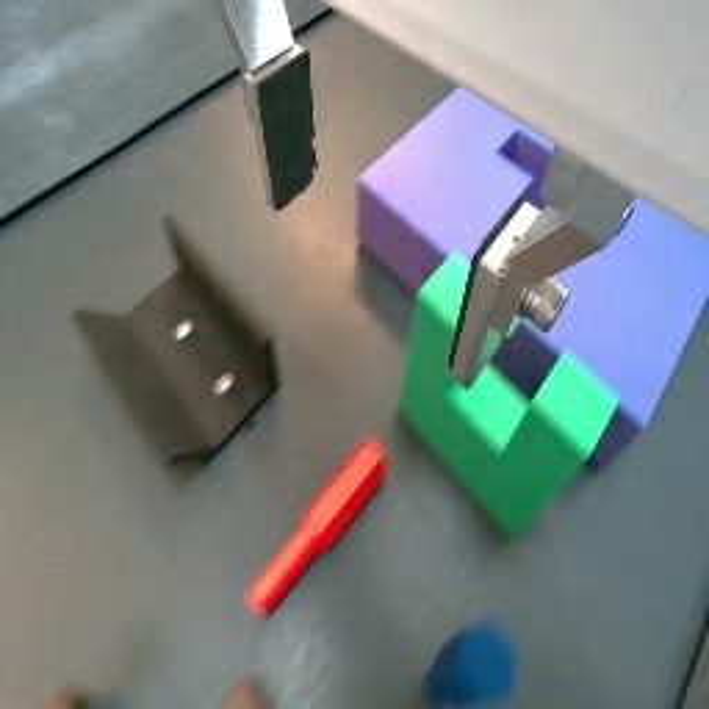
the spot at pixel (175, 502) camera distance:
11.1 inches
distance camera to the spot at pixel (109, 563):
10.5 inches
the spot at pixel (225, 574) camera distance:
10.4 inches
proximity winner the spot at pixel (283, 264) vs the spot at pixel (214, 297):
the spot at pixel (214, 297)
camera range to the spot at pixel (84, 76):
16.0 inches
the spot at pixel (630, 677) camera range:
9.6 inches
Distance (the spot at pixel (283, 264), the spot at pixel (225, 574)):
7.5 inches
